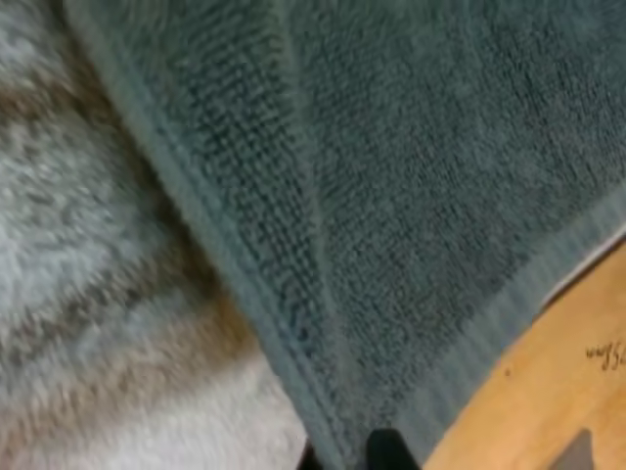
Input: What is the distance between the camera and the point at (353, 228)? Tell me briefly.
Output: The depth is 5.2 inches.
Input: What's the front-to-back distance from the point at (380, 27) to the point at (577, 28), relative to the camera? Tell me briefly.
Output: by 1.9 inches
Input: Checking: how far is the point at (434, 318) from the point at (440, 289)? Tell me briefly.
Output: Best guess: 0.3 inches.
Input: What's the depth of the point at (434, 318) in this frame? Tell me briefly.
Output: Depth: 5.9 inches.
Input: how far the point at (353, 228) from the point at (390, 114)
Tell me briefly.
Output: Around 1.1 inches.
